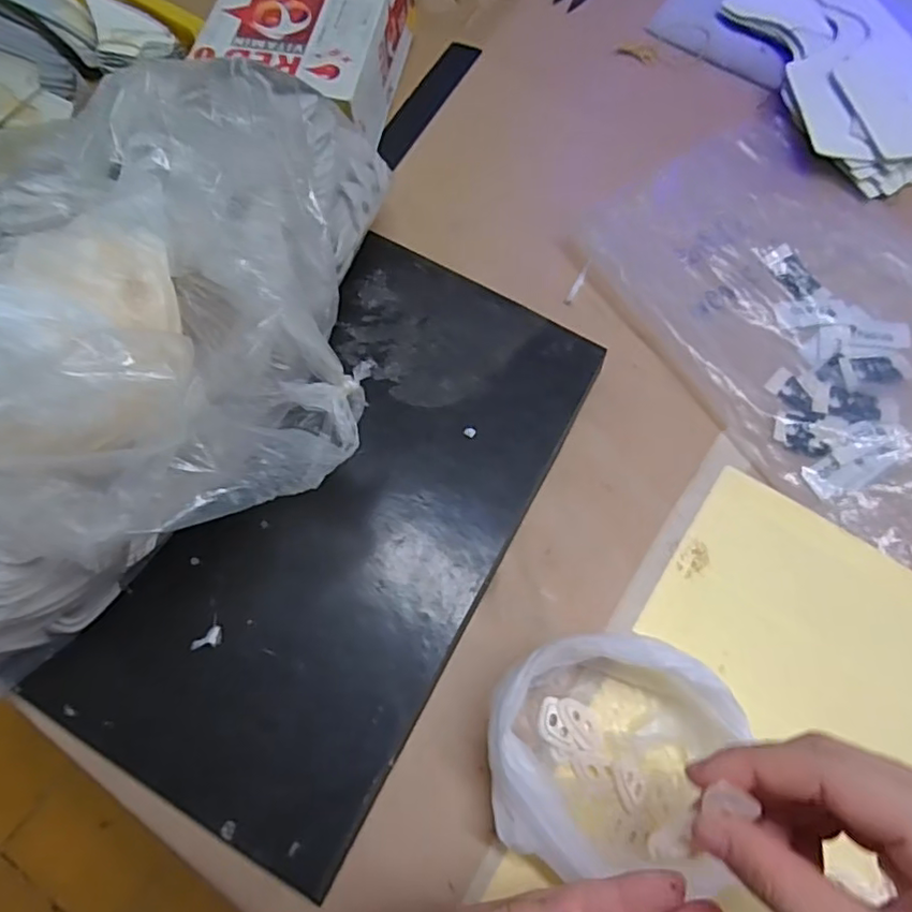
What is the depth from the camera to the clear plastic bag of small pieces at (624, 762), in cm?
28.6
